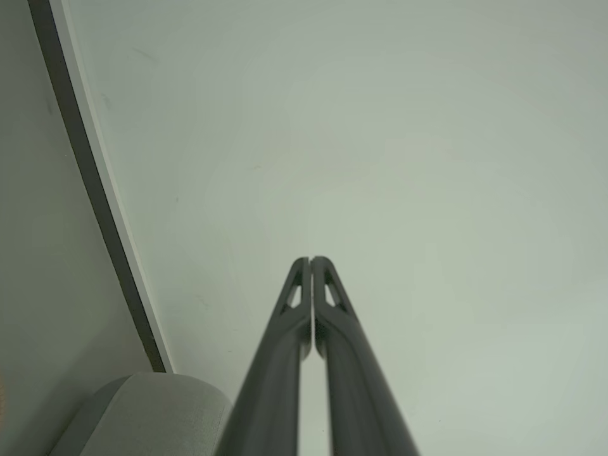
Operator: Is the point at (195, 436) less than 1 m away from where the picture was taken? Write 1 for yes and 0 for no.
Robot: 1
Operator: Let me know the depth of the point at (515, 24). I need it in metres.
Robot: 0.506
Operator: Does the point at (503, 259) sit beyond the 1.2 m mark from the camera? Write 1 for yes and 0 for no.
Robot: 0
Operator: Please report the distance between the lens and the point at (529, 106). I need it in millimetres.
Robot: 559
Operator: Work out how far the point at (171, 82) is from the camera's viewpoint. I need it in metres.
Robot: 0.569
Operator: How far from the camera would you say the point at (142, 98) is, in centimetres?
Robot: 58.3
